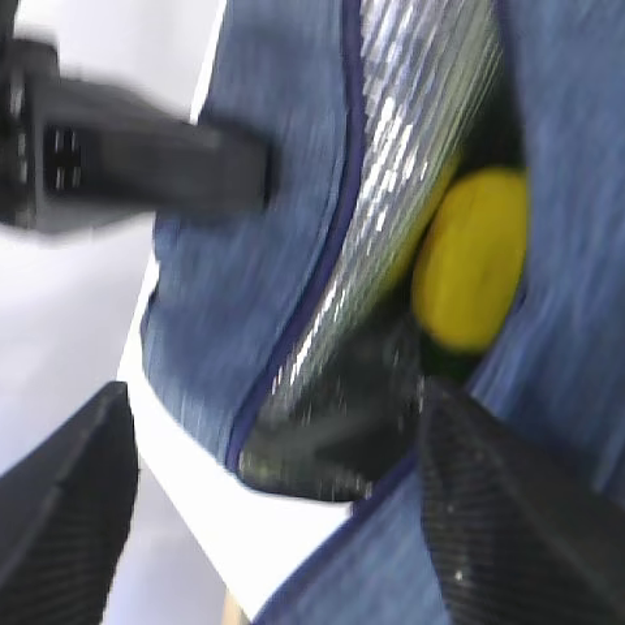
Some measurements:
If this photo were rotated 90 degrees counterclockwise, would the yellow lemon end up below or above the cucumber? above
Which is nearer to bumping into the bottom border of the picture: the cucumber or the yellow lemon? the cucumber
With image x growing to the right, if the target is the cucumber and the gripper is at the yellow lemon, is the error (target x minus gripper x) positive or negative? negative
